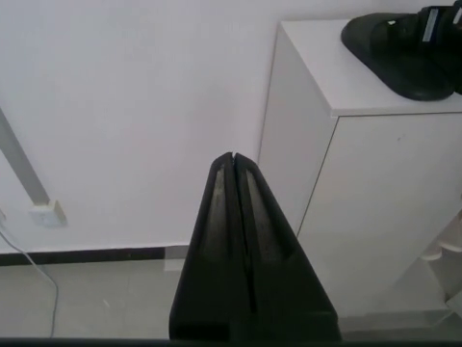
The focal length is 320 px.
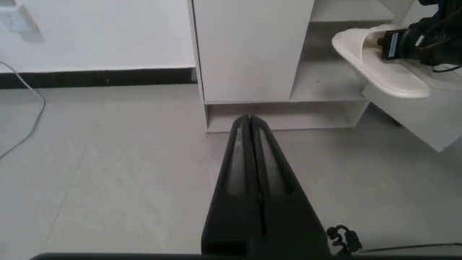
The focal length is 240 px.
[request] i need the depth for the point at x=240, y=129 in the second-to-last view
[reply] 0.644 m.
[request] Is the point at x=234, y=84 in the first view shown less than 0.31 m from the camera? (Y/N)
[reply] N.
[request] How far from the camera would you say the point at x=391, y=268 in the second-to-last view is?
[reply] 0.580 m.
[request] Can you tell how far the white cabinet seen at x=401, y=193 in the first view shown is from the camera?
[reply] 0.423 m.
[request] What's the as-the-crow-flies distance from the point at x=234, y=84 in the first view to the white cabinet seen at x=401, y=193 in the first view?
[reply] 0.324 m.
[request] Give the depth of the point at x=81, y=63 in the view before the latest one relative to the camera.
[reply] 0.511 m.
